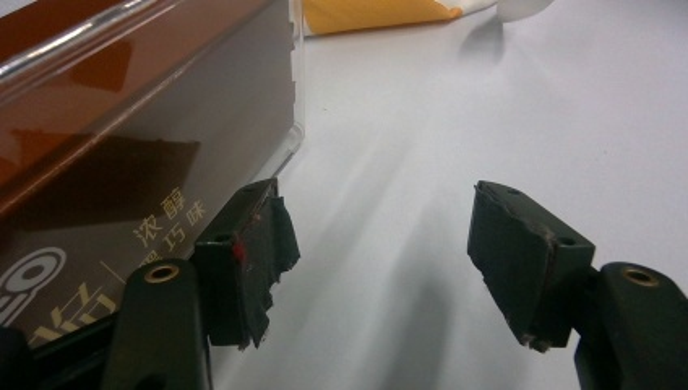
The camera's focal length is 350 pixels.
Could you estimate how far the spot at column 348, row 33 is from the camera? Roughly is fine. 20 cm
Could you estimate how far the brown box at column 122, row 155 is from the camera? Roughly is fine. 7 cm
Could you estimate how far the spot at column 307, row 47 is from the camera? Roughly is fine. 19 cm
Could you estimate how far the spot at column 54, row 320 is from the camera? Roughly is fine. 7 cm
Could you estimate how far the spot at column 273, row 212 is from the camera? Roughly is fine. 9 cm
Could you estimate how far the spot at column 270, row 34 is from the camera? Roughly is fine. 10 cm
